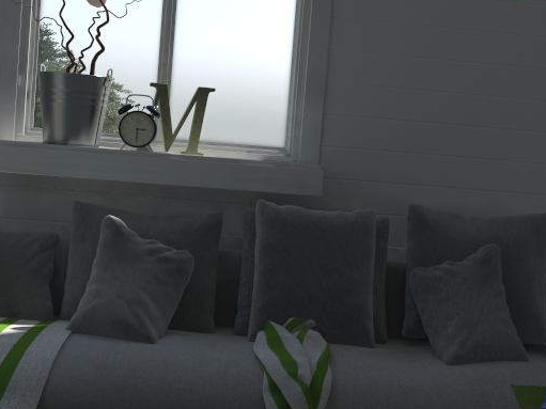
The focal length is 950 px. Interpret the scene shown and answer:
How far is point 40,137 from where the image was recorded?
14.3 feet

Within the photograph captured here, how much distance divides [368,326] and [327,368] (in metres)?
0.49

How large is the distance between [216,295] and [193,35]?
124 cm

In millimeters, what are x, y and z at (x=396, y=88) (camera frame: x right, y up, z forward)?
(577, 542, 4386)

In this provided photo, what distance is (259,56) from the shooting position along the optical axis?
174 inches

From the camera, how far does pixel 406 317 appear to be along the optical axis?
155 inches

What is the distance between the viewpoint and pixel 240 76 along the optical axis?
14.5ft

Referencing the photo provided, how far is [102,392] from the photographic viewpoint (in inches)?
123

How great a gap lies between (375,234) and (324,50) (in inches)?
37.9

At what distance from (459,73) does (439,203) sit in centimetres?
62

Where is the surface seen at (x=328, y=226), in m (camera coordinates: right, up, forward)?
(0.23, -0.09, 3.84)

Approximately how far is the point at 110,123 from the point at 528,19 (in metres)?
2.01

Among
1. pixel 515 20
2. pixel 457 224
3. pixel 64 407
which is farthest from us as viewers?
pixel 515 20

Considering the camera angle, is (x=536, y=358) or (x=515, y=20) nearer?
(x=536, y=358)

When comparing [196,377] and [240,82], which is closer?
[196,377]

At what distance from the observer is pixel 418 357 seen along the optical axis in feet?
12.1

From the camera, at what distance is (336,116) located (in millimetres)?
4381

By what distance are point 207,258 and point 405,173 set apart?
1076 millimetres

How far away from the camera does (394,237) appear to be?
4433 millimetres

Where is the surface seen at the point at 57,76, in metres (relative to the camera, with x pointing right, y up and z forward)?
(-0.92, 0.55, 4.07)

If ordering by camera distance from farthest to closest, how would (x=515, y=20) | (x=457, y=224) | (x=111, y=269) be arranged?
(x=515, y=20), (x=457, y=224), (x=111, y=269)

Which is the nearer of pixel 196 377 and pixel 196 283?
pixel 196 377

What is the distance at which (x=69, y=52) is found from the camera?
4.06 meters
